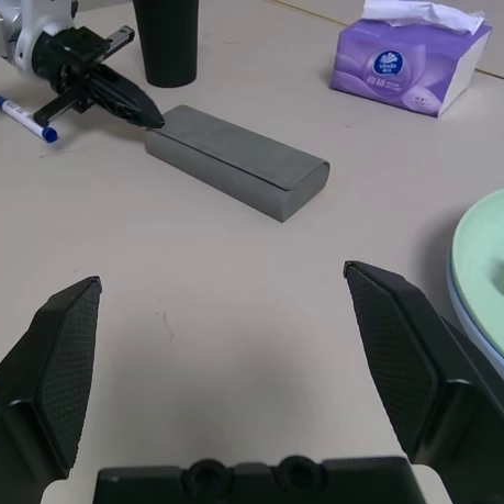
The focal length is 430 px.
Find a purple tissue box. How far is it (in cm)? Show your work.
Location: (414, 66)
Edge pixels: (337, 49), (471, 72)
Apparent span = √((471 − 337)² + (72 − 49)²) = 136 px
Real span ≈ 13.4 cm
Depth = focal length × real span ÷ apparent span = 430 × 13.4 ÷ 136 = 42.4 cm
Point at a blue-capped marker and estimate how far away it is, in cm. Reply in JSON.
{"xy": [10, 107], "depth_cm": 45.7}
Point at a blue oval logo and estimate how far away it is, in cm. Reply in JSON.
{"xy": [390, 60], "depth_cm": 42.0}
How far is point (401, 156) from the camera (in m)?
0.380
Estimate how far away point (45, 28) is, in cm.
36.4
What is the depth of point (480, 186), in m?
0.345
